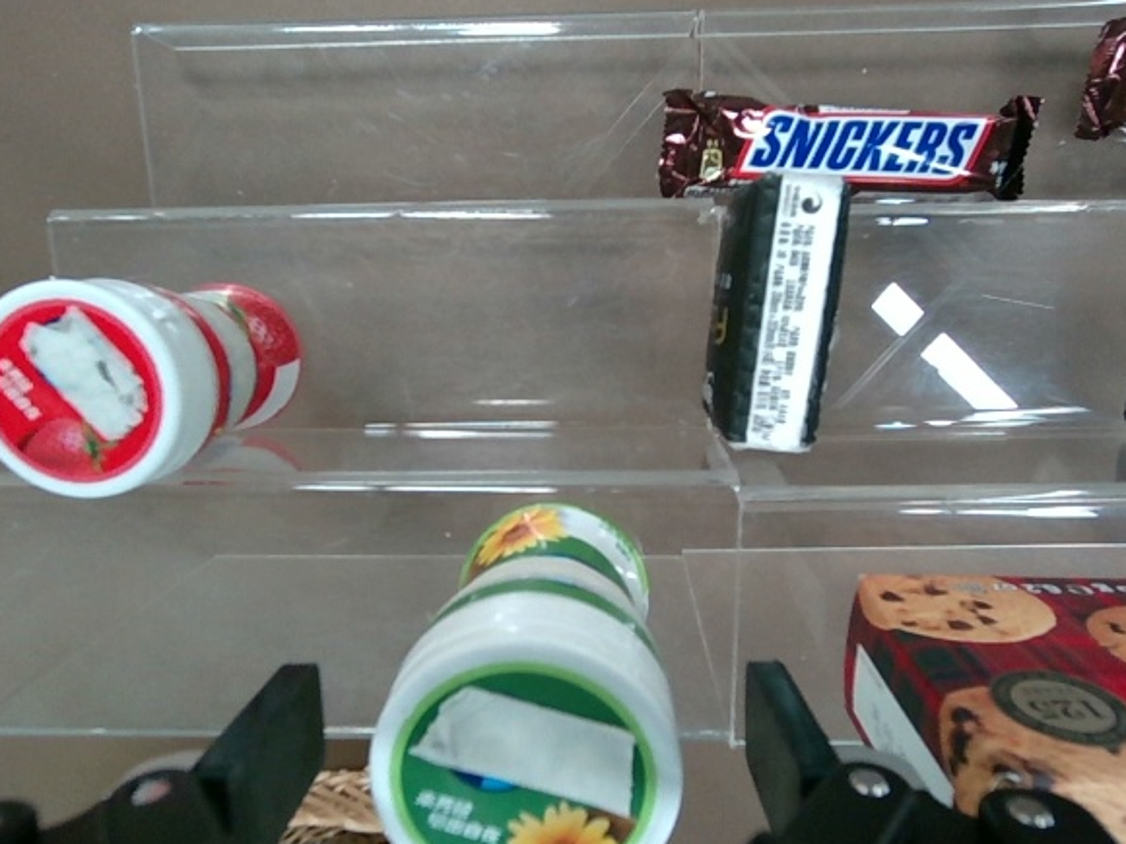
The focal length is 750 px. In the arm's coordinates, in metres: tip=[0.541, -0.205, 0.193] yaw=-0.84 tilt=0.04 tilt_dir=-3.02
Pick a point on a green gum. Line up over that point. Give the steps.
Green gum: at (527, 726)
Going straight down, the gripper lands at: (536, 673)
Offset right in the image ~ 0.001 m
Offset up in the image ~ 0.006 m (measured in the arm's xy plane; from this camera angle, the point appears below the landing spot)
Image right, in the arm's axes = (cos(yaw), sin(yaw)) = (cos(-0.84), sin(-0.84)) = (0.667, -0.745)
Image up, in the arm's axes = (-sin(yaw), cos(yaw)) = (0.745, 0.667)
Move = offset right * image right + offset up * image up = 0.001 * (0.667, -0.745) + 0.006 * (0.745, 0.667) = (0.005, 0.003) m
Goal = tip + move = (0.541, -0.205) + (0.005, 0.003) = (0.546, -0.202) m
Length of the move = sqrt(0.005**2 + 0.003**2) = 0.006 m
Lined up already (within 0.02 m)? 0.006 < 0.02, so yes
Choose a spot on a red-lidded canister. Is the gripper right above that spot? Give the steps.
Red-lidded canister: at (119, 381)
Going straight down, the gripper lands at: (536, 673)
Offset right in the image ~ -0.102 m
Offset up in the image ~ 0.060 m
Image right, in the arm's axes = (cos(yaw), sin(yaw)) = (cos(-0.84), sin(-0.84)) = (0.667, -0.745)
Image up, in the arm's axes = (-sin(yaw), cos(yaw)) = (0.745, 0.667)
Move = offset right * image right + offset up * image up = -0.102 * (0.667, -0.745) + 0.060 * (0.745, 0.667) = (-0.023, 0.116) m
Goal = tip + move = (0.541, -0.205) + (-0.023, 0.116) = (0.518, -0.089) m
Length of the move = sqrt((-0.023)**2 + 0.116**2) = 0.118 m
Lined up (within 0.02 m)? 0.118 >= 0.02, so no
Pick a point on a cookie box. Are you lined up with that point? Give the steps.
Cookie box: at (1026, 683)
Going straight down, the gripper lands at: (536, 673)
Offset right in the image ~ 0.100 m
Offset up in the image ~ -0.002 m
Image right, in the arm's axes = (cos(yaw), sin(yaw)) = (cos(-0.84), sin(-0.84)) = (0.667, -0.745)
Image up, in the arm's axes = (-sin(yaw), cos(yaw)) = (0.745, 0.667)
Move = offset right * image right + offset up * image up = 0.100 * (0.667, -0.745) + (-0.002) * (0.745, 0.667) = (0.065, -0.076) m
Goal = tip + move = (0.541, -0.205) + (0.065, -0.076) = (0.606, -0.281) m
Length of the move = sqrt(0.065**2 + (-0.076)**2) = 0.100 m
Lined up (within 0.02 m)? 0.100 >= 0.02, so no
